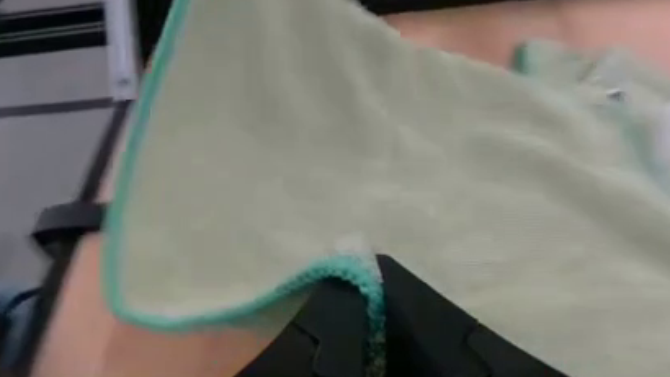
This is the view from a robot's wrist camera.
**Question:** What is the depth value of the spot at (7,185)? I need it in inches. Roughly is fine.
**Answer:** 67 in.

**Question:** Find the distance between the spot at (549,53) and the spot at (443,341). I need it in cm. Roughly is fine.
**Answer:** 43 cm.

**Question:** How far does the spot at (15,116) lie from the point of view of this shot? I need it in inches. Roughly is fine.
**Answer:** 78 in.

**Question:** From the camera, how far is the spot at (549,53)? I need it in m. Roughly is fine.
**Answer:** 0.45 m.

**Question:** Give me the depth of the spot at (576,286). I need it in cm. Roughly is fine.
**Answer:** 30 cm.

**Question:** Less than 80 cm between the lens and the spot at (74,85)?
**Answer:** No.

